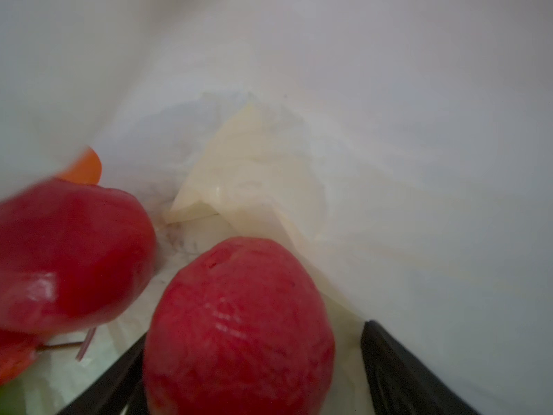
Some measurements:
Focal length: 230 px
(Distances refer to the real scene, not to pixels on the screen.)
Measure the point at (165, 156) to the point at (445, 97), straight line.
I get 17.0 centimetres.
What's the depth to the point at (259, 56)?
The point at (259, 56) sits about 16.1 centimetres away.
Locate a round red fruit with one point.
(237, 323)
